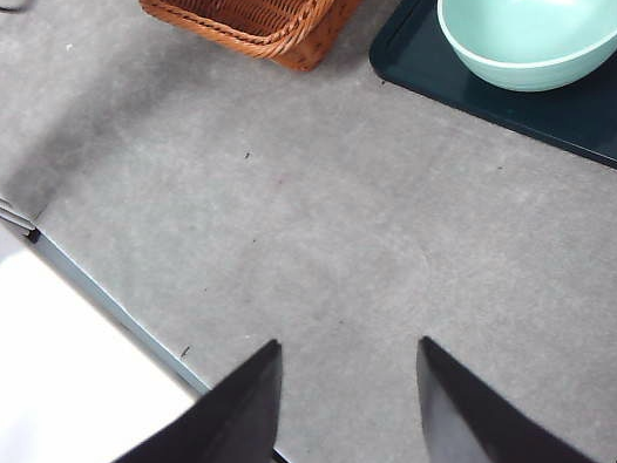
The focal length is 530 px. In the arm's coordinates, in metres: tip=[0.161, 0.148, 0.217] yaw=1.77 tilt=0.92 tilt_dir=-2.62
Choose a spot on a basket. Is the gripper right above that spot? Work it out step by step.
Basket: pixel (269, 2)
Where the gripper would land: (488, 443)
Error right in the picture: about -0.144 m
Error up in the picture: about 0.369 m
Picture right, in the arm's axes = (cos(yaw), sin(yaw)) = (cos(1.77), sin(1.77)) = (-0.198, 0.980)
Picture up, in the arm's axes = (-sin(yaw), cos(yaw)) = (-0.980, -0.198)
Move = error right * picture right + error up * picture up = -0.144 * (-0.198, 0.980) + 0.369 * (-0.980, -0.198) = (-0.333, -0.214) m
New position = tip + move = (0.161, 0.148) + (-0.333, -0.214) = (-0.172, -0.066) m
Distance to move = sqrt((-0.333)^2 + (-0.214)^2) = 0.396 m
Lined up (within 0.02 m)? 0.396 >= 0.02, so no
